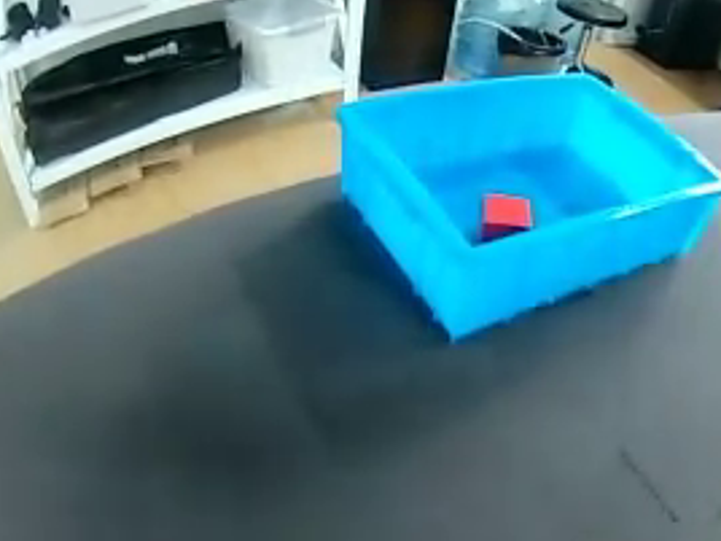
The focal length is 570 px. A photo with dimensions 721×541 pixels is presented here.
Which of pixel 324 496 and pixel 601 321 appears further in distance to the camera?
pixel 601 321

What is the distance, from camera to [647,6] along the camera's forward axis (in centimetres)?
245.6

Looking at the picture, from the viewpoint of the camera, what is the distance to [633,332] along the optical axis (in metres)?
0.323

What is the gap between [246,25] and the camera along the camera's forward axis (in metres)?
1.684

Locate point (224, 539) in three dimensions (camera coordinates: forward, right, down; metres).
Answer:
(0.241, -0.070, 0.120)

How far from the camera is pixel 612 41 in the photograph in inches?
101.31

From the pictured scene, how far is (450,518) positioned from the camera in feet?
0.801

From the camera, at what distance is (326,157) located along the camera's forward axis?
1.739 metres

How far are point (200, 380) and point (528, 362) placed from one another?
0.187 meters

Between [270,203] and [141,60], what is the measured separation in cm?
151.7

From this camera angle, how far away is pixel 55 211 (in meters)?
1.581

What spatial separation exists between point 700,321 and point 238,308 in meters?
0.302

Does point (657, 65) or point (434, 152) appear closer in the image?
point (434, 152)

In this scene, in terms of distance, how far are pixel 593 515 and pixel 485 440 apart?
0.221 ft

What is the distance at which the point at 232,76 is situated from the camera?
1736 millimetres

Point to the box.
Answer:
(520, 211)

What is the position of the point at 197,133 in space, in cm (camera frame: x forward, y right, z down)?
(187.4, -57.5, -48.5)

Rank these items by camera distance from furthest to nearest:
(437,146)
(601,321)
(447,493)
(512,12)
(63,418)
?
(512,12)
(437,146)
(601,321)
(63,418)
(447,493)
